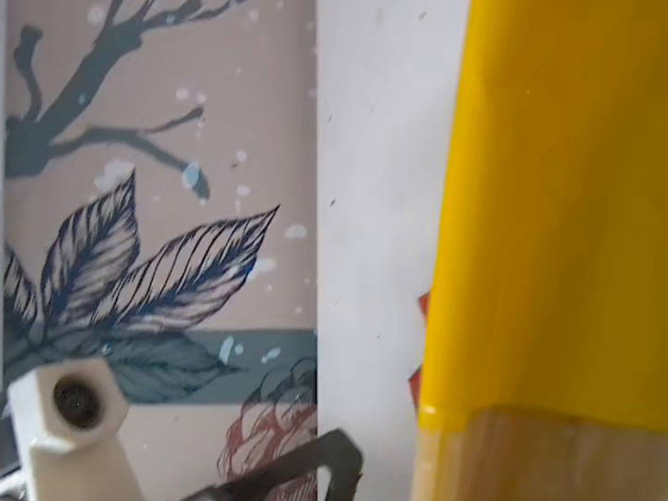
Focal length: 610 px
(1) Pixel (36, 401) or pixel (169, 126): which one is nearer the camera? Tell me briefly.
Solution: Between pixel (169, 126) and pixel (36, 401), the nearer to the camera turns out to be pixel (36, 401).
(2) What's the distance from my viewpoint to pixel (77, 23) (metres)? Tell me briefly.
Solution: The distance between the lens and pixel (77, 23) is 0.764 m.
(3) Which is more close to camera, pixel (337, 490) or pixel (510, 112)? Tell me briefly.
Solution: Of the two, pixel (337, 490) and pixel (510, 112), the one nearest the camera is pixel (510, 112).
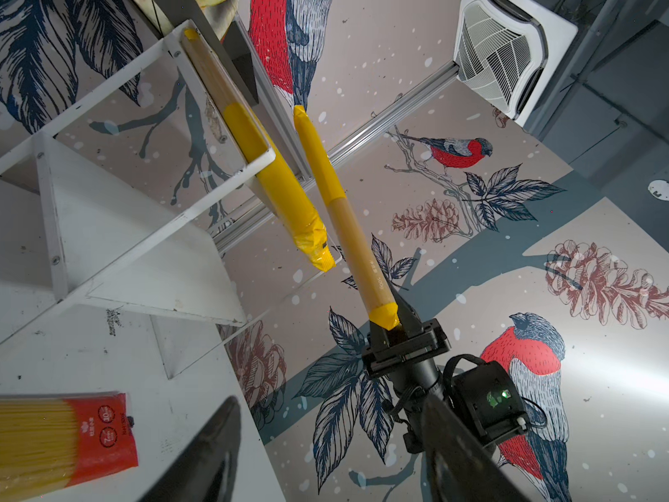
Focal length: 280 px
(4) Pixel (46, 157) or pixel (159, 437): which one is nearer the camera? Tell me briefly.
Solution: Between pixel (159, 437) and pixel (46, 157), the nearer to the camera turns out to be pixel (46, 157).
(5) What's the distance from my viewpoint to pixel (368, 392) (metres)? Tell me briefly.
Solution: The distance between the lens and pixel (368, 392) is 0.671 m.
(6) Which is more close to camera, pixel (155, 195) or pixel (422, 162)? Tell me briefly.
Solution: Of the two, pixel (155, 195) and pixel (422, 162), the one nearest the camera is pixel (155, 195).
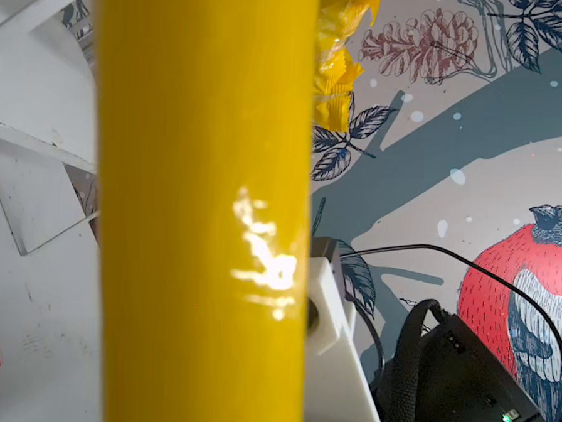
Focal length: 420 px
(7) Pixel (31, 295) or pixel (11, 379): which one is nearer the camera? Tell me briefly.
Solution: Between pixel (11, 379) and pixel (31, 295), the nearer to the camera turns out to be pixel (11, 379).
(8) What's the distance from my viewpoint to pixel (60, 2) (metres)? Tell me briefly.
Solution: The distance between the lens and pixel (60, 2) is 0.170 m.
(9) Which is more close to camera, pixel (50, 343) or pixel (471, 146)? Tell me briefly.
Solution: Of the two, pixel (50, 343) and pixel (471, 146), the one nearest the camera is pixel (50, 343).
